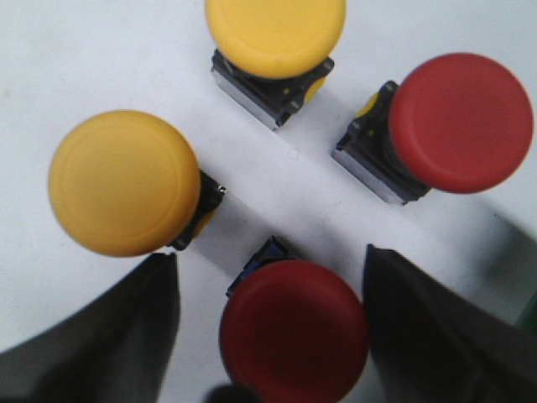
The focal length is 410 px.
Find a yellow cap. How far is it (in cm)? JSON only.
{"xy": [123, 178], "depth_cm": 10.6}
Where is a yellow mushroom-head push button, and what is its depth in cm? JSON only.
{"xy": [274, 44], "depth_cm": 11.0}
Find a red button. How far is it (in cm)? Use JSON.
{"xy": [461, 115], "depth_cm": 11.0}
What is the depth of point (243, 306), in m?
0.11
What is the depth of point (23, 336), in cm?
17.4
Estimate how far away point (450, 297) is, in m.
0.09
